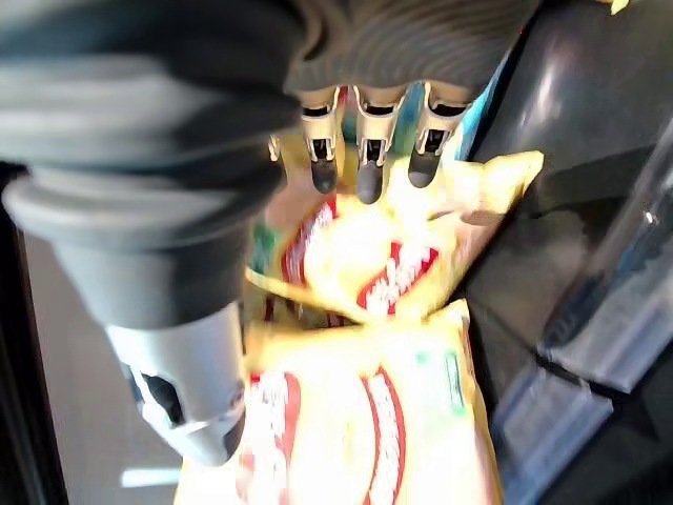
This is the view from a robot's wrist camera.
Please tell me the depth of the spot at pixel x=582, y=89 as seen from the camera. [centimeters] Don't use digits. Twenty-two centimetres.
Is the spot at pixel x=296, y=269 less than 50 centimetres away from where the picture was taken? Yes.
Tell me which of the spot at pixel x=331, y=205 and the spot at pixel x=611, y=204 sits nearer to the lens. The spot at pixel x=611, y=204.
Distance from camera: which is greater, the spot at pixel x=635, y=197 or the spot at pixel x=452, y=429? The spot at pixel x=452, y=429.
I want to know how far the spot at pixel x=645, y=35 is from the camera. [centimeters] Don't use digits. Eighteen centimetres.
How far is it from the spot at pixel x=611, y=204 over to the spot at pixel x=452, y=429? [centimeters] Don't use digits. Sixteen centimetres.
